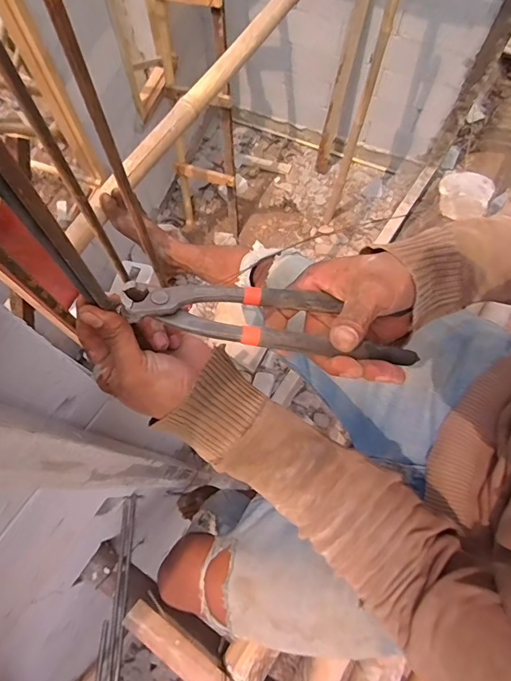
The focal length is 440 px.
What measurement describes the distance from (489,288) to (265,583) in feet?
1.323

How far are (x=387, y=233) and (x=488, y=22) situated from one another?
1075 mm

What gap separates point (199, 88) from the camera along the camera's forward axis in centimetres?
101.9

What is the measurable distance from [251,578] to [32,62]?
1907 mm

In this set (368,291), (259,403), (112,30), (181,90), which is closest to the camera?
(368,291)

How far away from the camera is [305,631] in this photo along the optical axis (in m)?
0.490

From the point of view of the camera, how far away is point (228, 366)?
0.365m

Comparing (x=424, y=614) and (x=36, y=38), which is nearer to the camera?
(x=424, y=614)

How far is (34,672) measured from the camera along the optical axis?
1.077 metres

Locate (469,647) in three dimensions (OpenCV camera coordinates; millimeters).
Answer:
(142, 203, 291)

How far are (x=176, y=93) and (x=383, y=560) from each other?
2.528 metres

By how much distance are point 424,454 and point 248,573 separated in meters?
0.252

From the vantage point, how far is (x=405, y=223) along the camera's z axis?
107.45 inches

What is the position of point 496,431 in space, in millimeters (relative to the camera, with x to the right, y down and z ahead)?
(254, 96, 462)

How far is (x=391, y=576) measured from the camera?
14.07 inches

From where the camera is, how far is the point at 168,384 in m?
0.323

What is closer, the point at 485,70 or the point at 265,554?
the point at 265,554

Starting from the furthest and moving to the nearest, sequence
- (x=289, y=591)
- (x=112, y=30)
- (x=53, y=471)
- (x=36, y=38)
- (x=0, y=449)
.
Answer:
(x=112, y=30) > (x=36, y=38) > (x=289, y=591) > (x=53, y=471) > (x=0, y=449)

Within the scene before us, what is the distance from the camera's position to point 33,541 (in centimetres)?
41.5

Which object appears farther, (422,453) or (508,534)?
(422,453)

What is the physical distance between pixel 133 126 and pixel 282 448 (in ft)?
7.957

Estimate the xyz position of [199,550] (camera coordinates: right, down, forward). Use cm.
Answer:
(-7.4, 27.7, 57.7)

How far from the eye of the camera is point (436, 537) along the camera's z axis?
1.216 feet
